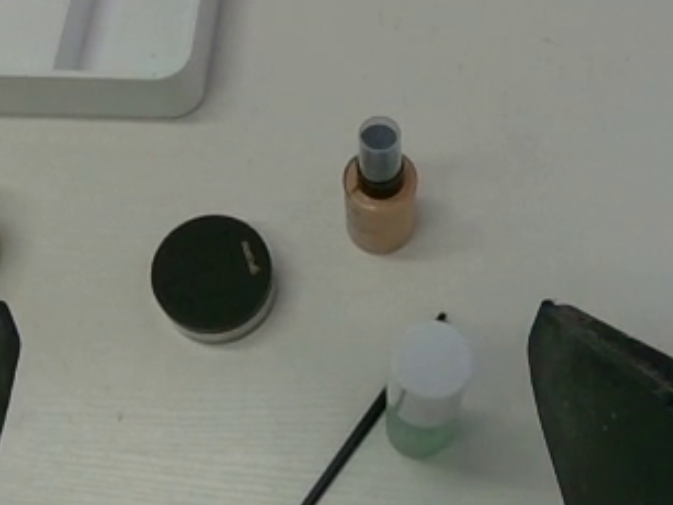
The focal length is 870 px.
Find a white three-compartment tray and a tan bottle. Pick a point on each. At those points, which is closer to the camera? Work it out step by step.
White three-compartment tray: pixel (82, 3), depth ≈ 54.4 cm
Tan bottle: pixel (378, 178), depth ≈ 39.9 cm
Compare the depths: 39.9 < 54.4
Closer to the camera: tan bottle
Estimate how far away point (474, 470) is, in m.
0.406
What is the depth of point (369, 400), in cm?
42.6
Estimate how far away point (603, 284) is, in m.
0.439
